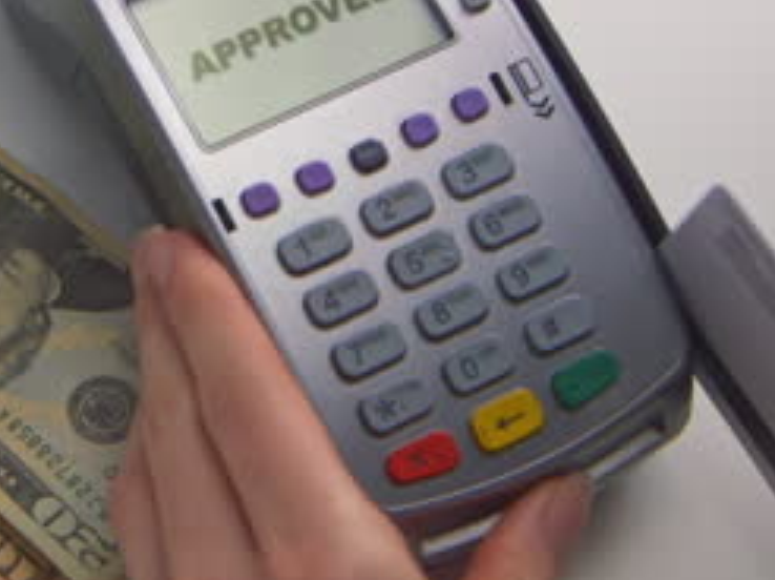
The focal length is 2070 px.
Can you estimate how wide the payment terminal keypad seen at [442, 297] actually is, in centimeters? 5.5 centimetres
